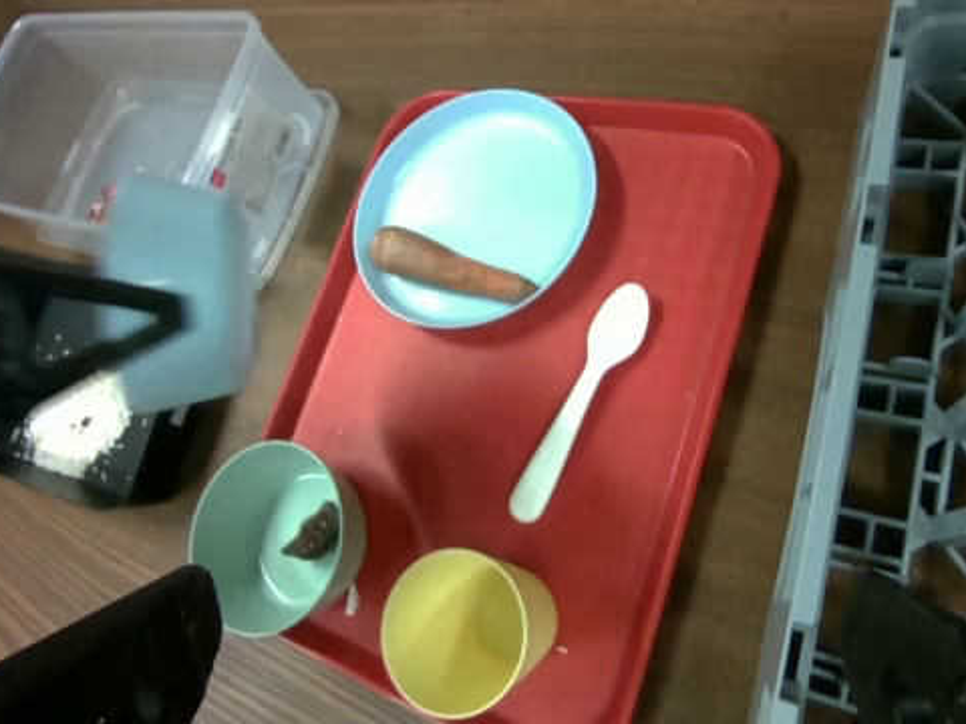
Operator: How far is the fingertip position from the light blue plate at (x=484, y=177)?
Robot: 42.0 cm
